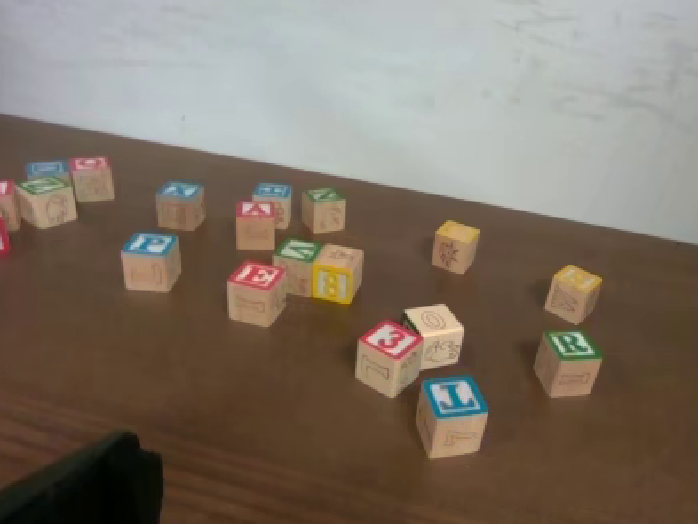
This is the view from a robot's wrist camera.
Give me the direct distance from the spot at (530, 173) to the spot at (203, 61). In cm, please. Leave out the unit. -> 36.3
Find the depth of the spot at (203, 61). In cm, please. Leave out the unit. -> 62.7
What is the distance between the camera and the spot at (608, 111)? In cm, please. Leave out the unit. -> 53.4
